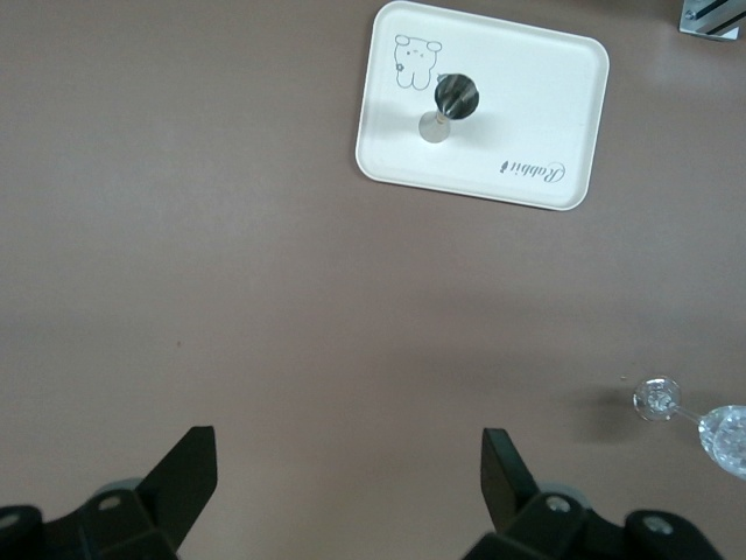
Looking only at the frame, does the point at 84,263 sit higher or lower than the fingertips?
higher

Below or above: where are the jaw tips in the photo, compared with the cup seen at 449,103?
below

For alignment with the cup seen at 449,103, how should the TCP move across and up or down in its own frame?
right by 3.3 inches, up by 8.7 inches

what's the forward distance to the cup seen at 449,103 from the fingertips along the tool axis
about 12.6 inches

